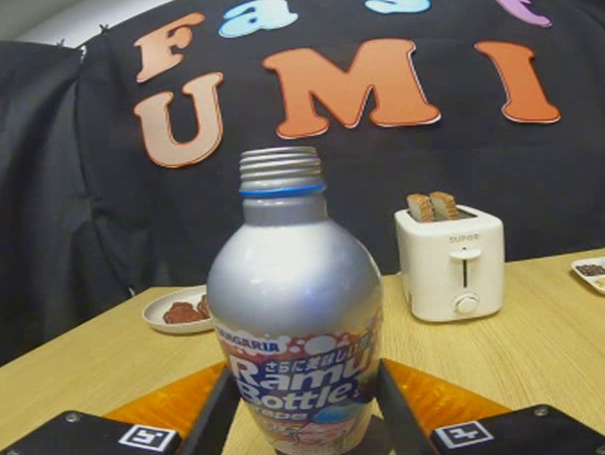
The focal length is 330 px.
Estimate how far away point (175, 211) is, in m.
1.042
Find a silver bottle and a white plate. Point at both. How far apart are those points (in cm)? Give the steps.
Silver bottle: at (293, 279), depth ≈ 10.1 cm
White plate: at (191, 294), depth ≈ 72.6 cm
Offset in the image plane ≈ 26.2 cm
Depth offset = 72.6 - 10.1 = 62.5 cm
Distance = √(offset in the image plane² + depth offset²) = √(26.2² + 62.5²) = 67.8 cm
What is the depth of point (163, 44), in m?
0.859
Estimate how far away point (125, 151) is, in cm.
105.1
